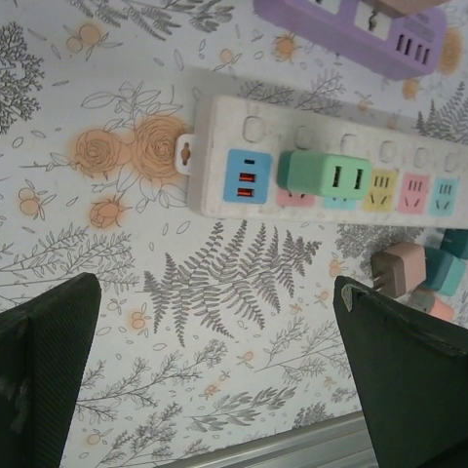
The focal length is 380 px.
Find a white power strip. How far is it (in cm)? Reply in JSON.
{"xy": [247, 132], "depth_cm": 24.5}
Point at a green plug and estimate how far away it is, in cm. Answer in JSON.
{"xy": [325, 175], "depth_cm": 22.3}
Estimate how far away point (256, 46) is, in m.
0.268
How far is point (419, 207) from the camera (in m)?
0.334
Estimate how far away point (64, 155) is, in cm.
23.0
